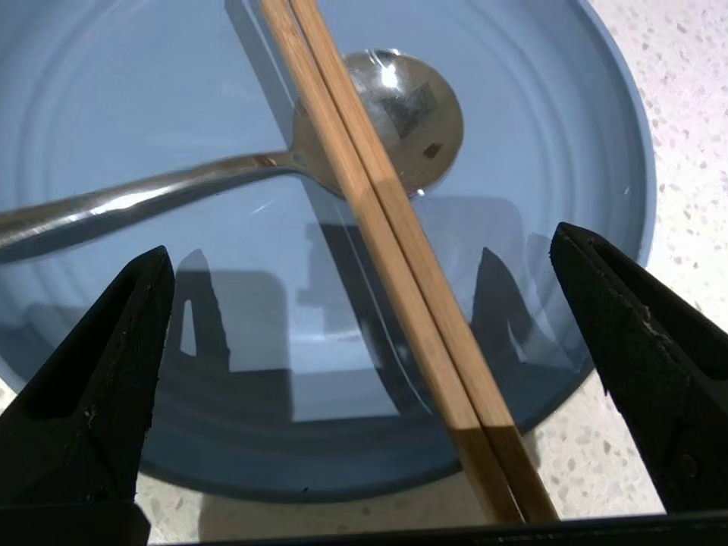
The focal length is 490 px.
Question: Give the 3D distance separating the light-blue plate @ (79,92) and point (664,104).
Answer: 0.197m

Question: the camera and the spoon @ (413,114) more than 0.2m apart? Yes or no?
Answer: no

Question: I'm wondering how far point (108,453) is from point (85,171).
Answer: 0.092m

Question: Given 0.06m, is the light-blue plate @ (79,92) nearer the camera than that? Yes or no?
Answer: no

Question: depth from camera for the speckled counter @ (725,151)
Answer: 0.180m

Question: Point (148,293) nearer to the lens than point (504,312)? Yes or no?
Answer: yes

